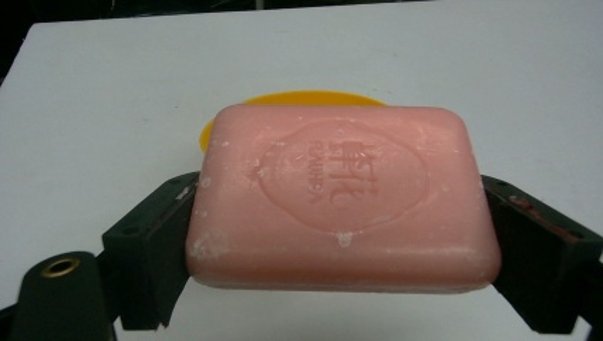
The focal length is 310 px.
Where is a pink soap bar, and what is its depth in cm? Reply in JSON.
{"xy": [340, 208], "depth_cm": 7.4}
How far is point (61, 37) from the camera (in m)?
0.319
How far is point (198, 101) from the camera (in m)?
0.273
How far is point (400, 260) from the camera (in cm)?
6.9
